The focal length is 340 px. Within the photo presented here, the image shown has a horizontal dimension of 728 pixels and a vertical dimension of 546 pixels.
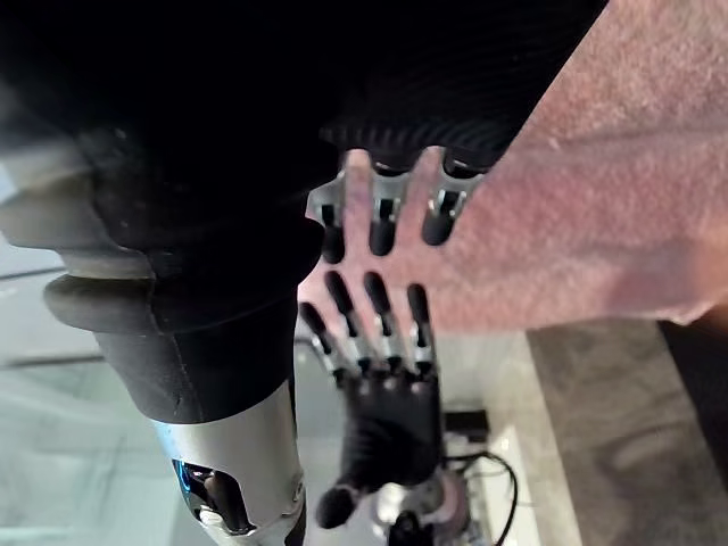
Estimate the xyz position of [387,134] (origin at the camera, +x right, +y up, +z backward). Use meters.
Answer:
(0.006, 0.030, -0.068)

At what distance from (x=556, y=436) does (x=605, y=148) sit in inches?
13.90

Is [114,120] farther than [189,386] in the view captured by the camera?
No

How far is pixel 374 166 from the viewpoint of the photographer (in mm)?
119

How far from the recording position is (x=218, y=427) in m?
0.072

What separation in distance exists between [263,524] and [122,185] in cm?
8.9

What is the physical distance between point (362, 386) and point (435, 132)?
22.0 centimetres

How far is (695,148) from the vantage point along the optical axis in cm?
20.9

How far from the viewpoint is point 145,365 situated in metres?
0.061

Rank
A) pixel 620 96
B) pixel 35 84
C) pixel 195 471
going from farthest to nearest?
pixel 620 96 > pixel 195 471 > pixel 35 84

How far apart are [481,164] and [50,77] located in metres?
0.085

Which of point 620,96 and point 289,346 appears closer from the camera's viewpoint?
point 289,346

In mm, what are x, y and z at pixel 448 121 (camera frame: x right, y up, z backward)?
(18, 32, -66)

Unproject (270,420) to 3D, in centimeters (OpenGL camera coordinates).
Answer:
(-2.0, -3.0, -7.8)

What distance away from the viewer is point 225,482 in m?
0.080

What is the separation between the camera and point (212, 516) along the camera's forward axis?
84 mm

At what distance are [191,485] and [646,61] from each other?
0.259 meters

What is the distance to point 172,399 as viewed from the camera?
0.217 feet

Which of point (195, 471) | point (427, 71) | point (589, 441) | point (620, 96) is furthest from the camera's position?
point (589, 441)

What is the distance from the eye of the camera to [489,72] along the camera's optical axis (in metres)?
0.057

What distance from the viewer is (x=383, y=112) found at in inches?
2.43
